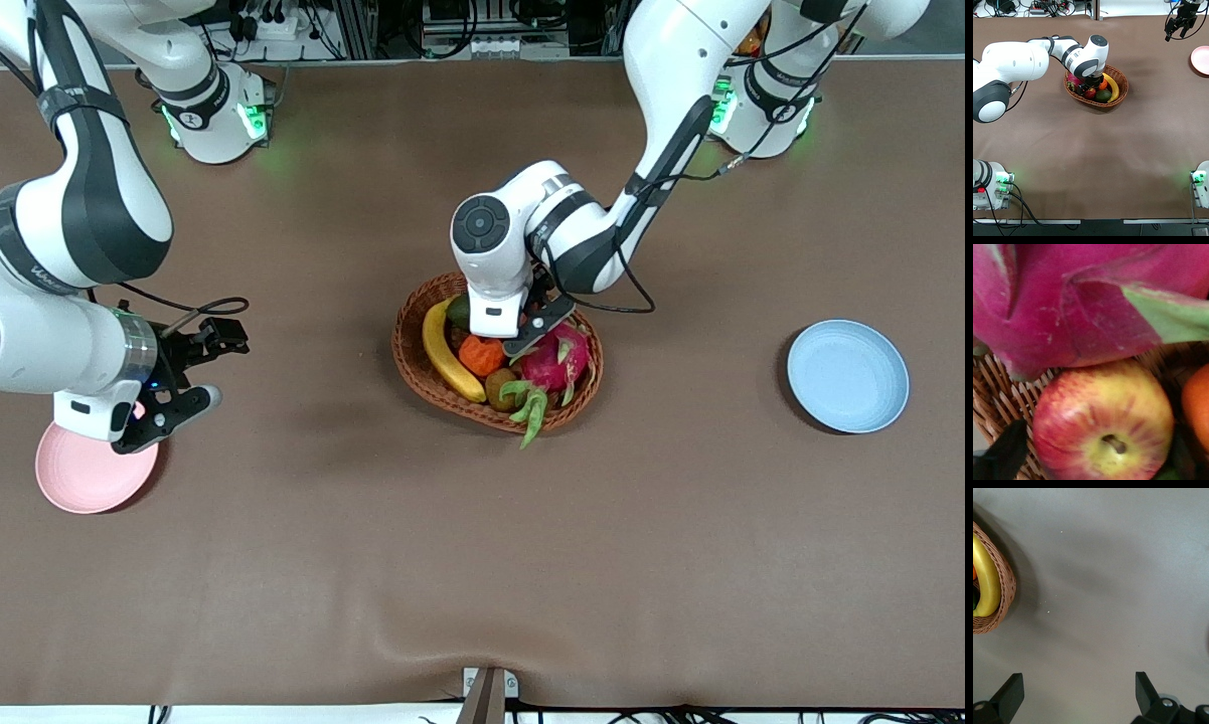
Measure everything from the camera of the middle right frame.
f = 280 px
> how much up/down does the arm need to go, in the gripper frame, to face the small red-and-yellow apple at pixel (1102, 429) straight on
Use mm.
up 27
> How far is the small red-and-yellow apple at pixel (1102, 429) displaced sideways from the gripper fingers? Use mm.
right 4
